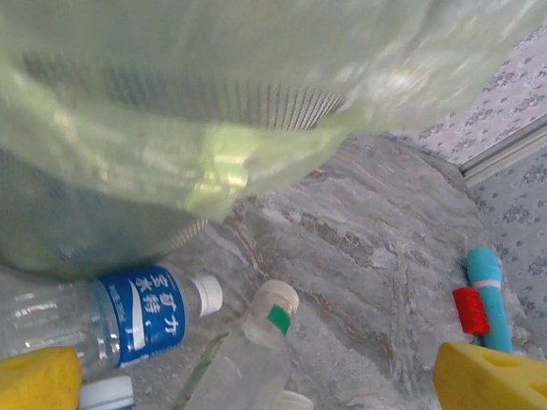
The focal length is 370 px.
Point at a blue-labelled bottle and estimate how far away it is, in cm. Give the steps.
Pixel: (124, 318)
Edges: (87, 282), (105, 370)
Apparent size = √((105 − 87)² + (370 − 282)²) = 90 px
True size ≈ 5.9 cm
Depth = focal length × true size / apparent size = 370 × 5.9 / 90 = 24.3 cm
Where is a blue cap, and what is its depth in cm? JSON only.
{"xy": [483, 264], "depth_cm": 57.0}
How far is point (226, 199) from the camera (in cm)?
16.0
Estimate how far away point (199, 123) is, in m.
0.120
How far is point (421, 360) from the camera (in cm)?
44.7
